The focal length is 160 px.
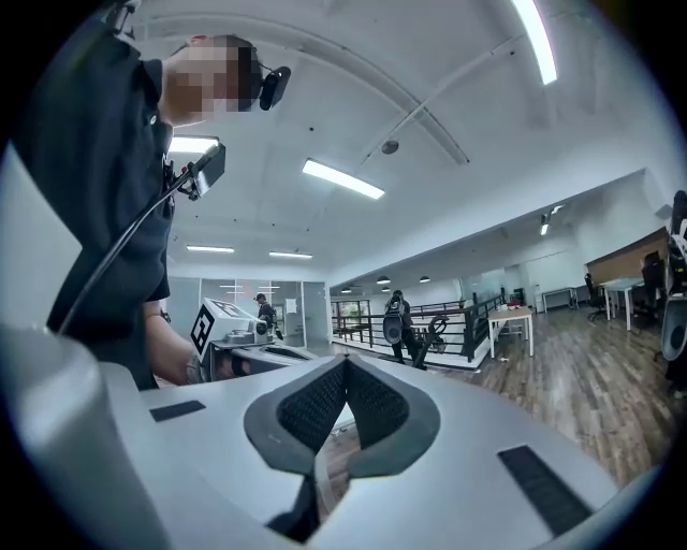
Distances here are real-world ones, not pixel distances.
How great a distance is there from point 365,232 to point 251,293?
3.891 m

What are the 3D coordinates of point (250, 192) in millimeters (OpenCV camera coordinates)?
(-2010, -1716, 2860)

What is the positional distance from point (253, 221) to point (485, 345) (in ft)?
20.347

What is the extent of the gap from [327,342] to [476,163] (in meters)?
6.172

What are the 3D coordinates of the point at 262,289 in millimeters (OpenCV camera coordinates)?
(-2669, 451, 4738)

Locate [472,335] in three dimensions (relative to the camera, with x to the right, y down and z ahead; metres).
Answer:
(2.070, 0.998, 2.180)

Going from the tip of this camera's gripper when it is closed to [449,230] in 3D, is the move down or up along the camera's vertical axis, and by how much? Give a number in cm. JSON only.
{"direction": "up", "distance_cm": 83.7}

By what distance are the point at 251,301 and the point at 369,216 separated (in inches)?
168.60

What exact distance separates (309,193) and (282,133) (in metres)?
1.442

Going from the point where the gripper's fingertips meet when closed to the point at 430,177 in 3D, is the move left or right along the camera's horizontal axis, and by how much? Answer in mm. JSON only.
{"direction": "right", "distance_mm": 1668}

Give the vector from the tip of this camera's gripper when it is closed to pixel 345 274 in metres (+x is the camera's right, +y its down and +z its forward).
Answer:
(-0.062, -0.076, 5.202)

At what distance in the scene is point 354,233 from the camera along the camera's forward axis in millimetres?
4877

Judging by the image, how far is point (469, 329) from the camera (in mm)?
2209

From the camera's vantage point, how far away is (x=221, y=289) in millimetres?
4096

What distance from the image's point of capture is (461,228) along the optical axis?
231.9cm

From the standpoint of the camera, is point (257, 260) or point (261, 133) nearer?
point (261, 133)

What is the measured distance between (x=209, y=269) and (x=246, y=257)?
3.873 feet

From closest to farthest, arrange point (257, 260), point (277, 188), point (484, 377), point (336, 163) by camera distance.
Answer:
point (484, 377)
point (336, 163)
point (277, 188)
point (257, 260)

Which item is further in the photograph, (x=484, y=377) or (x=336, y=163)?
(x=336, y=163)

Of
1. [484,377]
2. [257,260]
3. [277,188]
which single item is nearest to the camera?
[484,377]

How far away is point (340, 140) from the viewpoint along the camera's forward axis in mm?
2043

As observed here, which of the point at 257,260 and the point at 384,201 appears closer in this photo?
the point at 384,201

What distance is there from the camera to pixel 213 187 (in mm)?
2451

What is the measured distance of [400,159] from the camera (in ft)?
7.781

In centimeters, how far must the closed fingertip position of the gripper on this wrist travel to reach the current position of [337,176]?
213.4

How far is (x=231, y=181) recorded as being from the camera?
2.441 metres

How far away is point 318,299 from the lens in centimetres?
560.2
